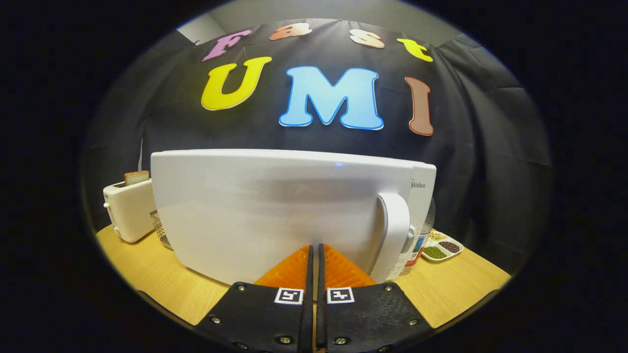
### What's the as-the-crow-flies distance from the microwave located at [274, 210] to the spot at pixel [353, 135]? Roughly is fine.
43 cm

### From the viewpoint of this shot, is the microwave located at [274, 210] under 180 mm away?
yes

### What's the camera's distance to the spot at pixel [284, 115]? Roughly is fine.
47 cm

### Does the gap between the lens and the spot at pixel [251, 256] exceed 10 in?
no

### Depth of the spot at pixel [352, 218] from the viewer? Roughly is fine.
14 cm

